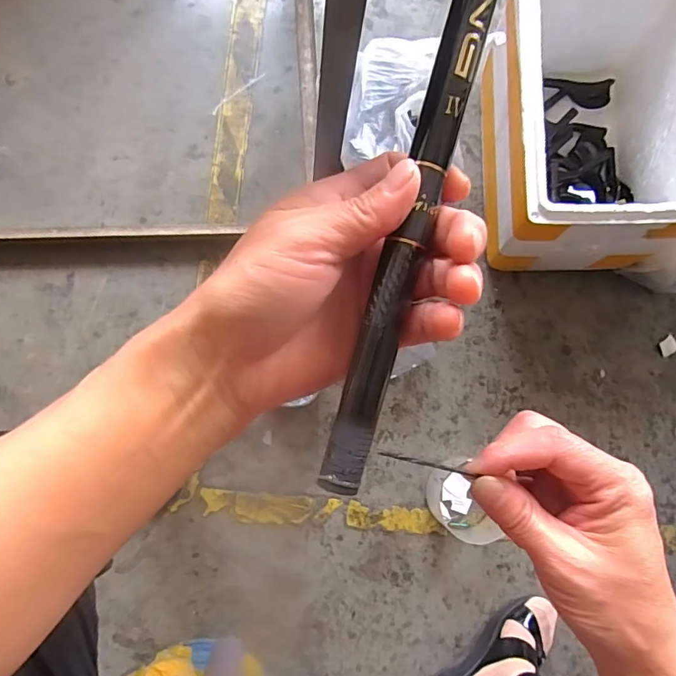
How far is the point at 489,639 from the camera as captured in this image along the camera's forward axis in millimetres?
637

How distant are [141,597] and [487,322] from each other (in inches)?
24.99

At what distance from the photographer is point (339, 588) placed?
0.669 meters

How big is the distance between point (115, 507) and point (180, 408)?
0.046 meters

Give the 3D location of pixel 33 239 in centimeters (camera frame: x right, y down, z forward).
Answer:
(-43.0, -13.5, 71.7)

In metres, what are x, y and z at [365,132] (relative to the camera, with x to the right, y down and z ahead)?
(0.037, -0.263, 0.651)

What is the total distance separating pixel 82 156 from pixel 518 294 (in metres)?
0.682

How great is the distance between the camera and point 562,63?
2.436 feet

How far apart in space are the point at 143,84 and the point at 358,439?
787 mm

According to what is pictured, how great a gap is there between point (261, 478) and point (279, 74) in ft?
2.048

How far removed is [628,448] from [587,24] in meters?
0.610

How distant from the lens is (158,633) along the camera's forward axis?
0.643m

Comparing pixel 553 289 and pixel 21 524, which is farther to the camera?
pixel 553 289

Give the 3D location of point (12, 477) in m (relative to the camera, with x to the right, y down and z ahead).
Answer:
(-0.120, 0.052, 0.180)

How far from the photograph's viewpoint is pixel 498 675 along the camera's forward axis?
57.3 centimetres

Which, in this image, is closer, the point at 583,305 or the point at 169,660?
the point at 169,660

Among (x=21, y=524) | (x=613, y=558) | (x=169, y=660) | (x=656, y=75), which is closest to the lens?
(x=21, y=524)

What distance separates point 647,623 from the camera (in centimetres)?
19.3

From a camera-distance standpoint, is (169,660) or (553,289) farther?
(553,289)

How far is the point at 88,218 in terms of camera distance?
2.412 feet

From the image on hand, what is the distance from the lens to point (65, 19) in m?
0.793

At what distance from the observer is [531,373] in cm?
73.9

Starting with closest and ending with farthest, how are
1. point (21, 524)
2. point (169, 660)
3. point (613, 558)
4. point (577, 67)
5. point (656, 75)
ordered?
point (21, 524) < point (613, 558) < point (169, 660) < point (656, 75) < point (577, 67)
